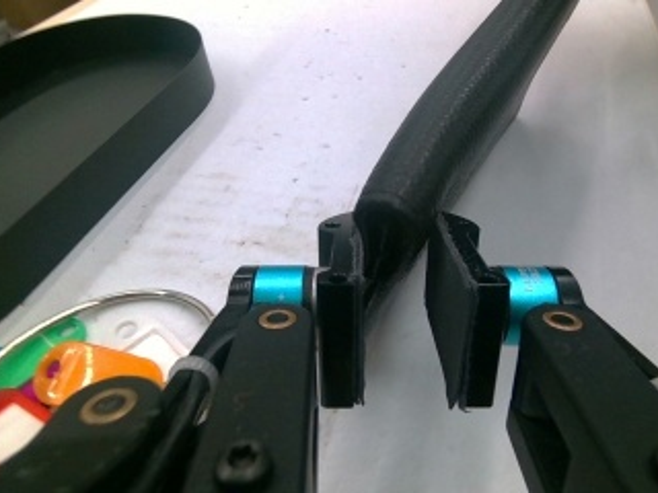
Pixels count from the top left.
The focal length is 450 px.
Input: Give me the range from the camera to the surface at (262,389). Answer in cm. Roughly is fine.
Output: The camera is 6 centimeters from the surface at (262,389).
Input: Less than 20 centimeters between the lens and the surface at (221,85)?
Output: No.
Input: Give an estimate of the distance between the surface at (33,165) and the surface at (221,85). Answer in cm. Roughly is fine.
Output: It comes to 13 centimeters.
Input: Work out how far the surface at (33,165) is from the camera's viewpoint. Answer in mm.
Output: 272 millimeters or so.
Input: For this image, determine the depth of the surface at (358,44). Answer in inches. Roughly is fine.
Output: I'd say 13 inches.
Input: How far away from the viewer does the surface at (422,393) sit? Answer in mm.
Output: 152 millimeters.
